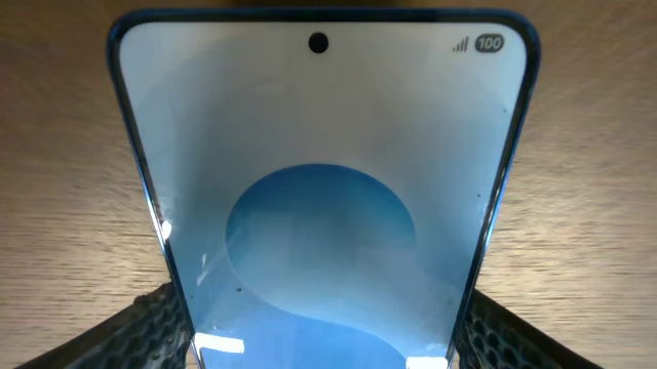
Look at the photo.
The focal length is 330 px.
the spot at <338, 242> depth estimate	7.5cm.
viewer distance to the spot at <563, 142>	9.1cm.
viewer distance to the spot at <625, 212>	10.2cm.
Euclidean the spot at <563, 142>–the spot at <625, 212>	3.5cm.
